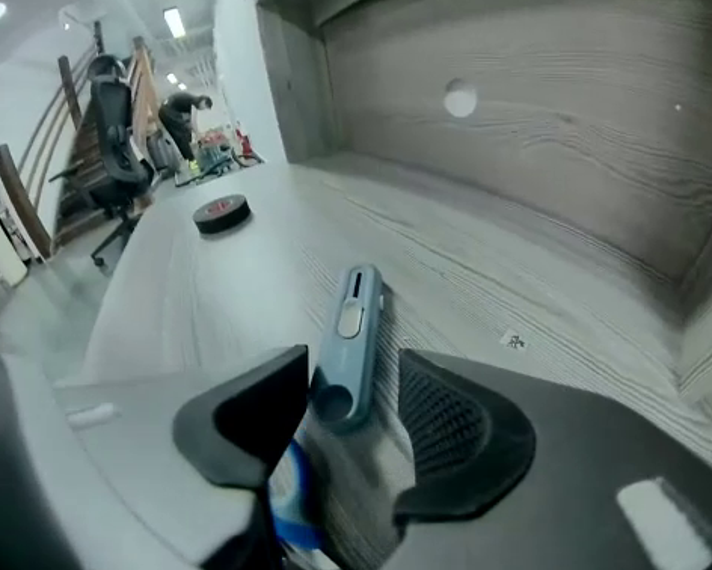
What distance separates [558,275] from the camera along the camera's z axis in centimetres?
14.5

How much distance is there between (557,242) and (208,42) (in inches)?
197.98

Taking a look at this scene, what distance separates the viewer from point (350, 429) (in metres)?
0.104

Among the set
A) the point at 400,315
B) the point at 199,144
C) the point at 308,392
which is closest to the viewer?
the point at 308,392

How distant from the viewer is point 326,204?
265 millimetres

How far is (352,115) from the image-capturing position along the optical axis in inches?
14.49

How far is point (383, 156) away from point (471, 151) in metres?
0.178

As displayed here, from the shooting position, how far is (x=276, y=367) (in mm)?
84

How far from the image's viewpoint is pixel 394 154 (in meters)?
0.348

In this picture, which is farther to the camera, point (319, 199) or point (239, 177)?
point (239, 177)

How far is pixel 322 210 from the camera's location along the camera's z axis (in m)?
0.256

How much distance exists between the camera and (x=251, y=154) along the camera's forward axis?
2.151 metres

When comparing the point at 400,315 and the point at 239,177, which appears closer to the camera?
the point at 400,315

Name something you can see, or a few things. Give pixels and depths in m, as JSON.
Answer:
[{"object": "tape roll", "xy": [222, 214], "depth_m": 0.242}]

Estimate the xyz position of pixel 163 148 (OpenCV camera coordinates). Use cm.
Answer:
(-285.2, -184.6, 232.9)

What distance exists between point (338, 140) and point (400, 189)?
27.3 cm

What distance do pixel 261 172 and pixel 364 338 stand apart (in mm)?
429

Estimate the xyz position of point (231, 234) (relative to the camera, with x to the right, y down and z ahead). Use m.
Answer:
(-0.145, -0.054, 0.241)
